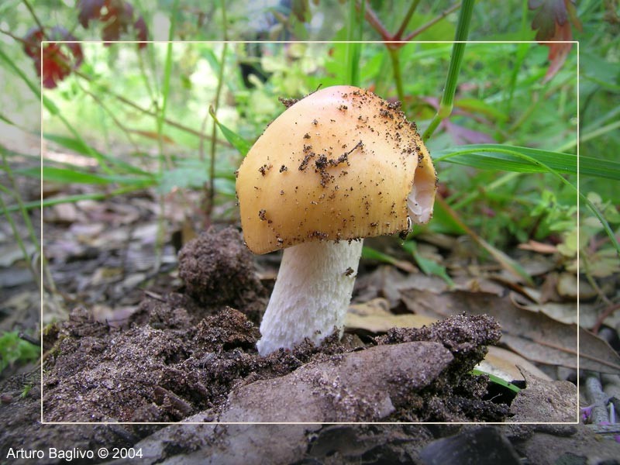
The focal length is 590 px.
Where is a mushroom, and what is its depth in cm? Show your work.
Position in the image: (329, 202)
Edges: (266, 353), (371, 93)
Apparent size = sqrt((371 - 266)**2 + (353 - 93)**2) = 280 px
True size ~ 9.4 cm
Depth = focal length * true size / apparent size = 590 * 9.4 / 280 = 19.8 cm
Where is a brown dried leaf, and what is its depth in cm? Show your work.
Position in the image: (381, 318)
Edges: (346, 315), (435, 321)
Apparent size = sqrt((435 - 346)**2 + (321 - 315)**2) = 89 px
True size ~ 3.9 cm
Depth = focal length * true size / apparent size = 590 * 3.9 / 89 = 25.9 cm
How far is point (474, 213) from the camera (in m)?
0.383
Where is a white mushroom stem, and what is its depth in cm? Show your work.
Position in the image: (309, 294)
Edges: (266, 354), (346, 241)
Apparent size = sqrt((346 - 266)**2 + (354 - 241)**2) = 138 px
True size ~ 5.4 cm
Depth = focal length * true size / apparent size = 590 * 5.4 / 138 = 23.1 cm
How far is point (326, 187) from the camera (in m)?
0.189
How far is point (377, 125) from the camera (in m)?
0.199
